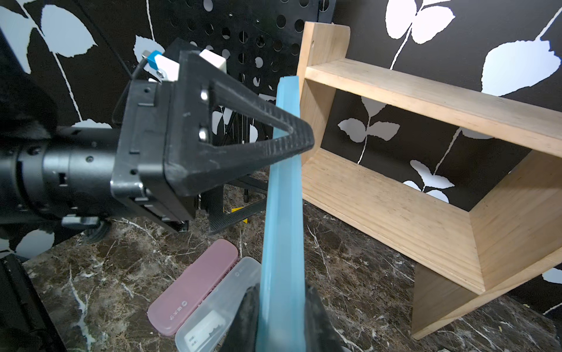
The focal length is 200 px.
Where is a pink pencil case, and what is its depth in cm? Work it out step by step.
Location: (178, 301)
Endpoints: (180, 274), (205, 296)
Size in pixels = sqrt((205 - 180)^2 + (296 - 274)^2) = 33 px
Actual size: about 7.7 cm
Distance from the camera = focal length * actual size / size in pixels = 200 * 7.7 / 33 = 46.7 cm
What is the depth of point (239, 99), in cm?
10.4
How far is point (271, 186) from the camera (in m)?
0.12
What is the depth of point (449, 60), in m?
0.44
